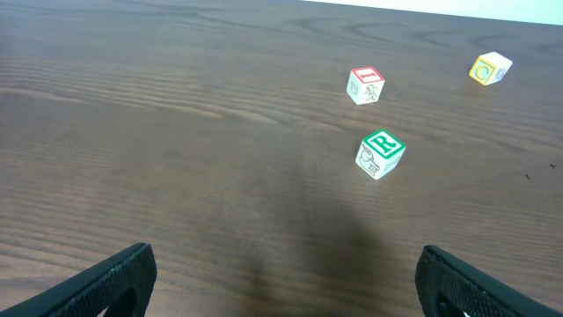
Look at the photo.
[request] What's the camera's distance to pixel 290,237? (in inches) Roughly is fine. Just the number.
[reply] 9
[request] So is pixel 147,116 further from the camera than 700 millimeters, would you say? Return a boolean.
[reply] False
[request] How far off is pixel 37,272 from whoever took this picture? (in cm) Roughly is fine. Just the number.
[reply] 20
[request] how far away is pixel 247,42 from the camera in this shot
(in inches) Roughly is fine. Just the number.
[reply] 17
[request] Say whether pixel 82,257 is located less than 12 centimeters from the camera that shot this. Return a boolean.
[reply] False
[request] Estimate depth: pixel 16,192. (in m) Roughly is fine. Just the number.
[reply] 0.25
